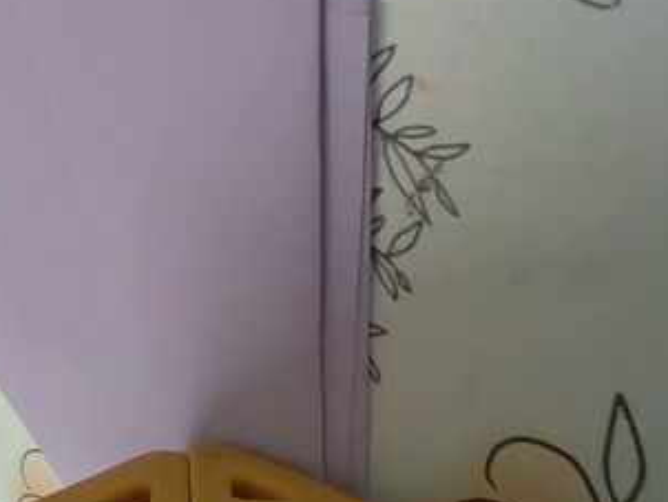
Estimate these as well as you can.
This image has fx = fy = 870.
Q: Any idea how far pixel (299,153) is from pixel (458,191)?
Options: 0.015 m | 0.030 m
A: 0.015 m
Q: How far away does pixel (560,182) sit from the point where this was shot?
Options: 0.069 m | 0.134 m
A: 0.069 m
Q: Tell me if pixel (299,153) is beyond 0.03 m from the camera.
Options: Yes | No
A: Yes
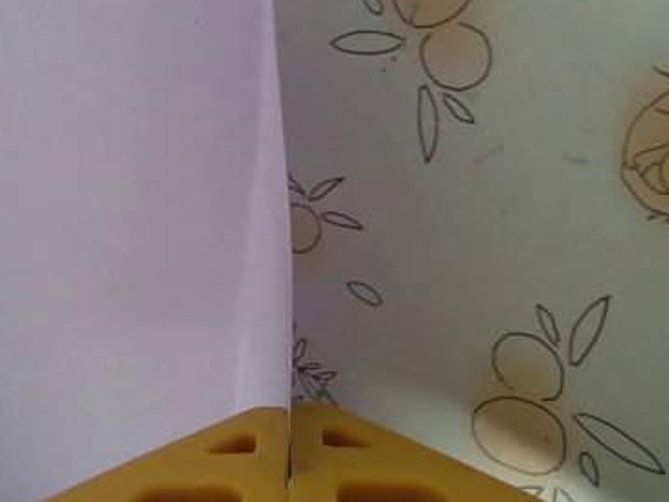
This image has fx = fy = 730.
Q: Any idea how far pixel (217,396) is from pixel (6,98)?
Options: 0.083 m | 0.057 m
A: 0.057 m
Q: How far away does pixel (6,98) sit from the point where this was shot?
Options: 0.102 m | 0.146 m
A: 0.102 m
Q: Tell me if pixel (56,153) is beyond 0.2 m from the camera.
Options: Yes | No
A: No
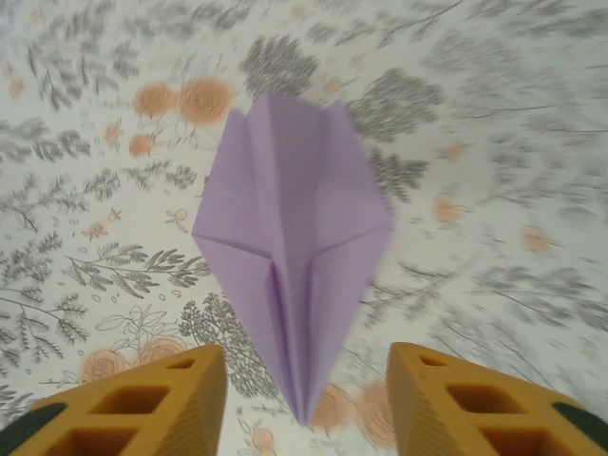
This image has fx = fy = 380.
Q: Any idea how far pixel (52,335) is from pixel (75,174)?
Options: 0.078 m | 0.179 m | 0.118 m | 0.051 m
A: 0.118 m
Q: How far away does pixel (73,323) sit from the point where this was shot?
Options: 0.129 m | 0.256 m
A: 0.256 m
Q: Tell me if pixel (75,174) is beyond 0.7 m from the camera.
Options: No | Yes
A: No
